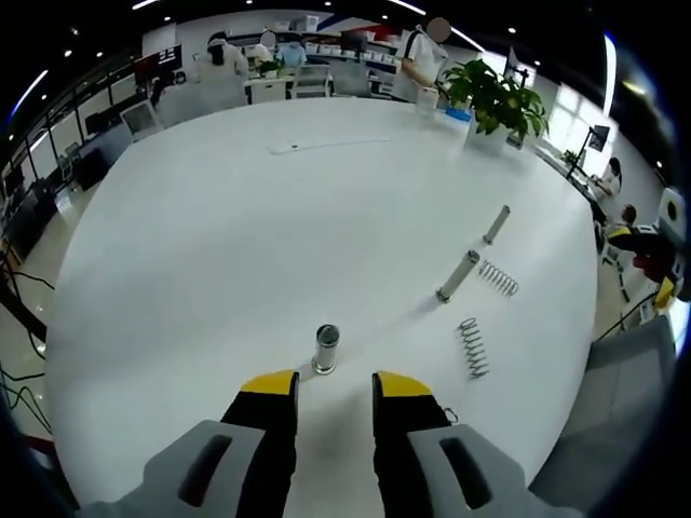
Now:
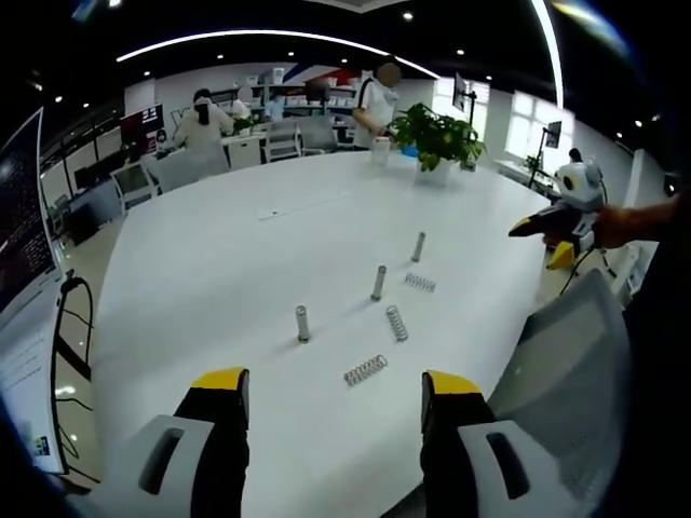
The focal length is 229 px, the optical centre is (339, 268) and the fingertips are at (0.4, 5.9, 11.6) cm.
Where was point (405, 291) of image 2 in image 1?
[478, 290]
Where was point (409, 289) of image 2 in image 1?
[483, 288]
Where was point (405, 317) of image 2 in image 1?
[484, 337]
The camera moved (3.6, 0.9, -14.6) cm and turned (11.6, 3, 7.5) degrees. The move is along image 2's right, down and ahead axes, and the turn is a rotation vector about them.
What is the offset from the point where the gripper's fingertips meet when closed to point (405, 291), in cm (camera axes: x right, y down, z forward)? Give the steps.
In image 1: (478, 290)
Lens distortion: too large to triangulate
Estimated depth ≈ 35.4 cm
Right of the camera ≈ 10.6 cm
Down from the camera ≈ 3.7 cm
From the fingertips = (right, down, depth) - fingertips = (10.6, 3.7, 35.4) - (0.4, 5.9, 11.6) = (10.2, -2.2, 23.8) cm
Between the fingers? no
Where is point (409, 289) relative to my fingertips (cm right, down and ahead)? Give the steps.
In image 1: (483, 288)
Lens distortion: too large to triangulate
Estimated depth ≈ 35.8 cm
Right of the camera ≈ 11.4 cm
Down from the camera ≈ 3.4 cm
From the fingertips = (right, down, depth) - fingertips = (11.4, 3.4, 35.8) - (0.4, 5.9, 11.6) = (11.0, -2.5, 24.2) cm
Between the fingers? no
